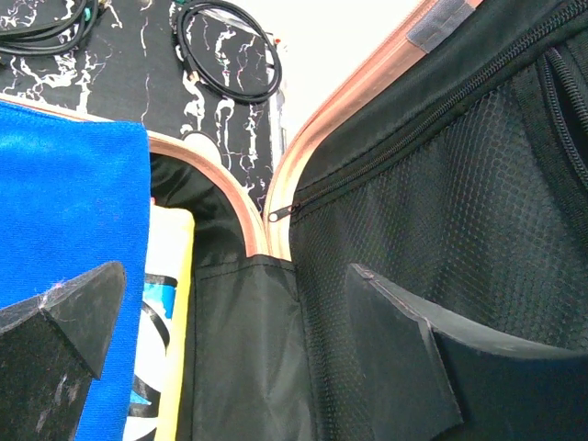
Work out how far left or right the blue cloth seen at column 6, row 187 is from the claw. Use mm. Roughly is fine. Spell it out. left one hundred twenty-eight millimetres
Given the gripper's current pointing direction, how far ahead of the fingertips is the blue cloth seen at column 6, row 187? Use mm. Roughly is fine. Spell it out. seventy-seven millimetres
